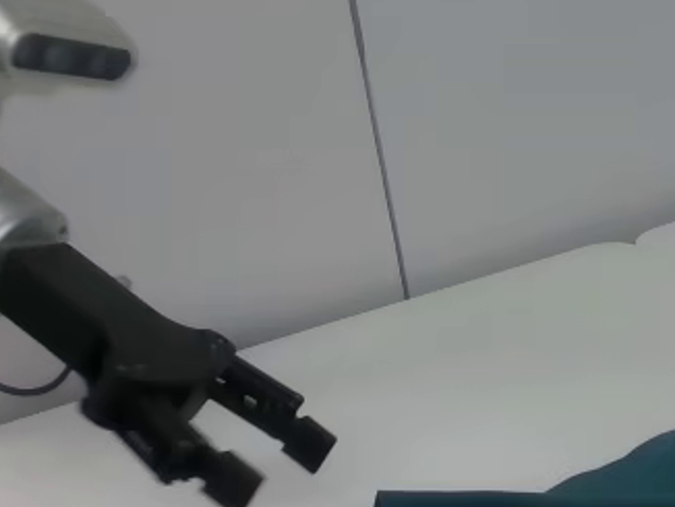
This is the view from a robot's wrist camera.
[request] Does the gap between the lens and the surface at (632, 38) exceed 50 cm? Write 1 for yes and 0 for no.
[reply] 1
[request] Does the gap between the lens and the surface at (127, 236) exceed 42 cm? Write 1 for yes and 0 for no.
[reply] 1
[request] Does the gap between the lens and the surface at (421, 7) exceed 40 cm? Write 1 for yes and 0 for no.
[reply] 1
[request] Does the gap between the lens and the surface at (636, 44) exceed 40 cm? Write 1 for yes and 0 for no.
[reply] 1
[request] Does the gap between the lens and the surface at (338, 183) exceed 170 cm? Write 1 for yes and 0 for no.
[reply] 0
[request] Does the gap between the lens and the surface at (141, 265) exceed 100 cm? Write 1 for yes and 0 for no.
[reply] 0
